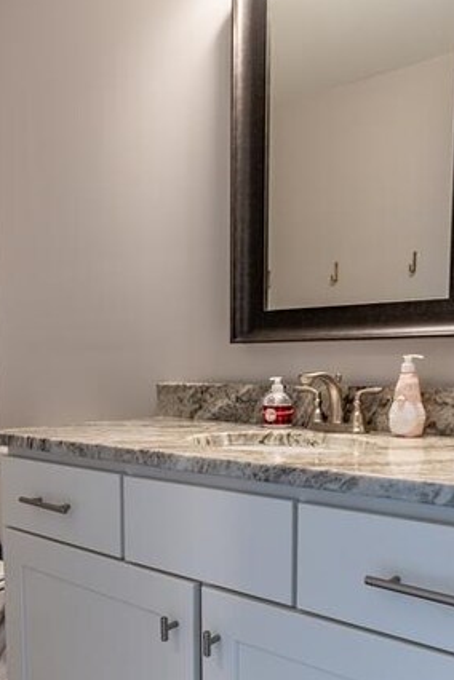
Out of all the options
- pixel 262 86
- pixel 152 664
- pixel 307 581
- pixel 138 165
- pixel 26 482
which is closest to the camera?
pixel 307 581

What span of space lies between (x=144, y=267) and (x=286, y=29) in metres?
0.70

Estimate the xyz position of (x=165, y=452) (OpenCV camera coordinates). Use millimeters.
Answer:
(-96, 184, 946)

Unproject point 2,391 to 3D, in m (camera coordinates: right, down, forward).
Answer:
(-0.85, 0.22, 2.33)

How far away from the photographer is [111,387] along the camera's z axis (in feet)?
6.29

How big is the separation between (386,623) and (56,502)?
0.69 m

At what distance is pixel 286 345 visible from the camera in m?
1.52

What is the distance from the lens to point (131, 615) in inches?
39.5

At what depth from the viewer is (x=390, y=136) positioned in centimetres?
136

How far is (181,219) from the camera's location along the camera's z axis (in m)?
1.75

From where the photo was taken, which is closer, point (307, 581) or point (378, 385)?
point (307, 581)

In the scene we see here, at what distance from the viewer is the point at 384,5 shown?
1387 millimetres

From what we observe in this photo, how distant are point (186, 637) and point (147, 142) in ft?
4.56

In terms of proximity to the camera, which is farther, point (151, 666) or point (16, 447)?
point (16, 447)

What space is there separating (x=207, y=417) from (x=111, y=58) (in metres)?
1.13

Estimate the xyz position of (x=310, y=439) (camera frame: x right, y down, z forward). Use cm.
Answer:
(18, 23, 130)

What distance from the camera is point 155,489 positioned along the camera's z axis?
3.20ft

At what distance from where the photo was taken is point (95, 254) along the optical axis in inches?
78.0

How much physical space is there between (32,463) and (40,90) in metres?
1.46

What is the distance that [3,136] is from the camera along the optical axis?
7.63 feet

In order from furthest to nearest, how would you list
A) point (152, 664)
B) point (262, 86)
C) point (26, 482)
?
point (262, 86), point (26, 482), point (152, 664)

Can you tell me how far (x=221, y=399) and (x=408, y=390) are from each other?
53 cm

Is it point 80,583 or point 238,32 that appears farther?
point 238,32
